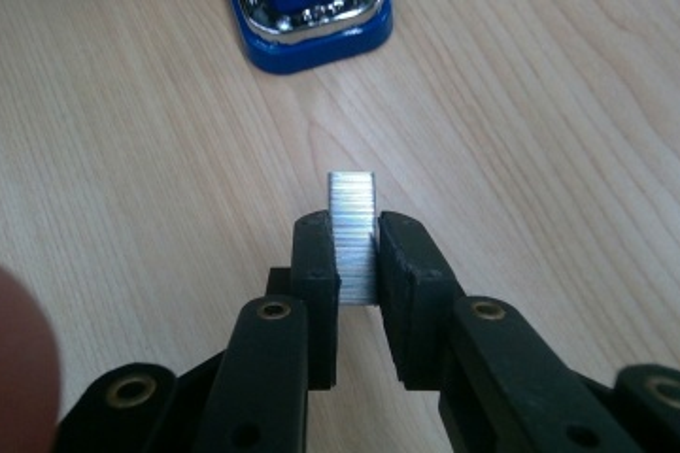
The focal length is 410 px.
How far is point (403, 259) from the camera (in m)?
0.078
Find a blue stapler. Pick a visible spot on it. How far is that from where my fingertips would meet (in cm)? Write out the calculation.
Where the fingertips would meet: at (354, 250), depth ≈ 11.2 cm
Blue stapler: at (301, 33), depth ≈ 14.3 cm
Ahead = object depth − fingertip depth = 14.3 − 11.2 = 3.1 cm
Right of the fingertips ≈ -1.6 cm
Down from the fingertips ≈ -7.4 cm
Straight-line distance = √(ahead² + right² + down²) = √(3.1² + (-1.6)² + (-7.4)²) = 8.2 cm
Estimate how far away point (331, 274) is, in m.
0.075
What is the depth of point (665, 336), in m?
0.128
